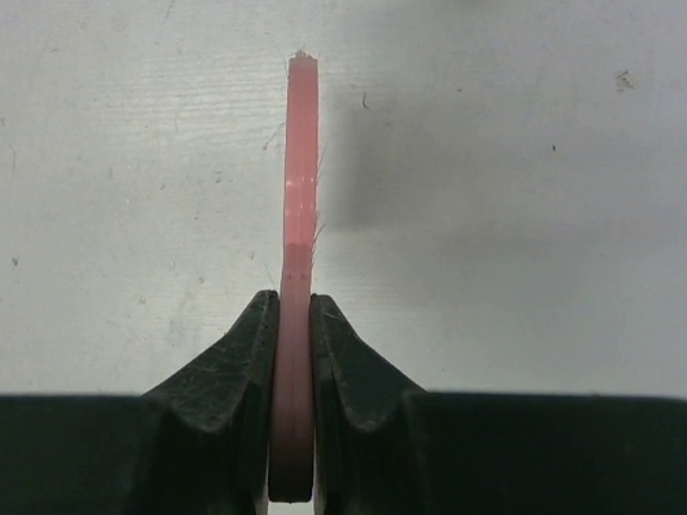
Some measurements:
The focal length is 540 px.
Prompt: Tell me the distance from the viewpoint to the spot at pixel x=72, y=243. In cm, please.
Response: Maybe 34.7 centimeters.

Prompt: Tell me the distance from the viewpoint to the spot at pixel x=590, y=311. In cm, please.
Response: Maybe 33.6 centimeters.

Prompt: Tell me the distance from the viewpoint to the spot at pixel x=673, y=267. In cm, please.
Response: Maybe 32.8 centimeters.

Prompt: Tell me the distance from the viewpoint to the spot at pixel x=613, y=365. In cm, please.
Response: Maybe 34.3 centimeters.

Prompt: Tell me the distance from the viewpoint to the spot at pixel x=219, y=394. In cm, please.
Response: Maybe 7.7 centimeters.

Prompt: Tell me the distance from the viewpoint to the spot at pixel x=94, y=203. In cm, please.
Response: Maybe 34.0 centimeters.

